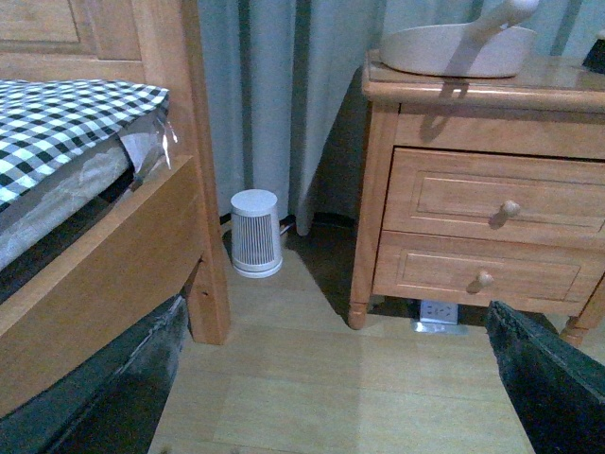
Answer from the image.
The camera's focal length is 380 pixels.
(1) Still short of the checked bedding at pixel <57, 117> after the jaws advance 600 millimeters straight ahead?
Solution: No.
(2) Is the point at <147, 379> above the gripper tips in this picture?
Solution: No.
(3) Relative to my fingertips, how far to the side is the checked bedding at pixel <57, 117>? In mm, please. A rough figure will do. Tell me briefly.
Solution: 225 millimeters to the left or so.
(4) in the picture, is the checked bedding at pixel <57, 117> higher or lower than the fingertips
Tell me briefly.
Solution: In the picture, the checked bedding at pixel <57, 117> appears higher than the fingertips.
